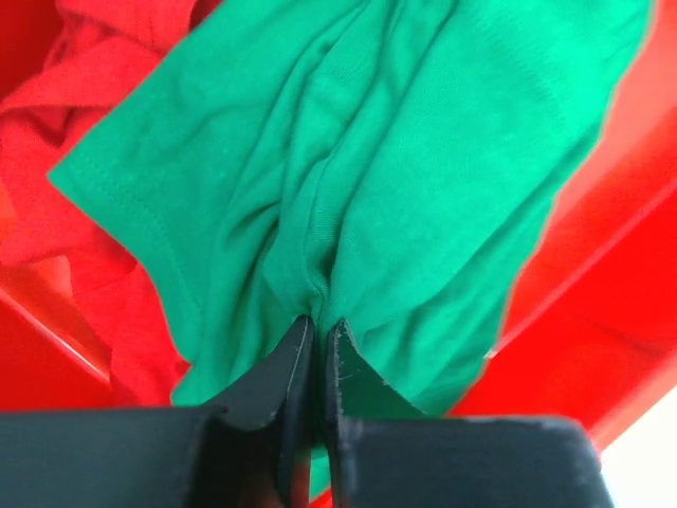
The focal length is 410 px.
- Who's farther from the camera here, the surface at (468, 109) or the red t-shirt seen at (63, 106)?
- The red t-shirt seen at (63, 106) sits farther back.
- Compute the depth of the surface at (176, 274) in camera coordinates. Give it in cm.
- Depth: 17.1 centimetres.
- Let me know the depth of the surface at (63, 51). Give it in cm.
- 17.4 centimetres, roughly.
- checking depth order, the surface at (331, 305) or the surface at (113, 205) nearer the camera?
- The surface at (331, 305) is in front.
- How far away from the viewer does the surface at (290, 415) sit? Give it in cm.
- Around 6.7 centimetres.
